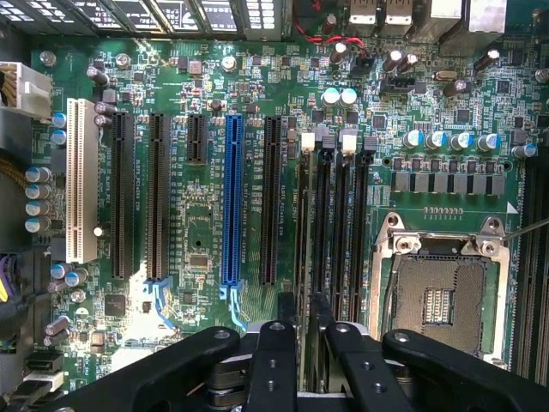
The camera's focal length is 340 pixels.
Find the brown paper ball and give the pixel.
I can't see the brown paper ball here.
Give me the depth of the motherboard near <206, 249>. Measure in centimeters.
The depth is 18.6 cm.
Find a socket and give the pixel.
<442, 296>
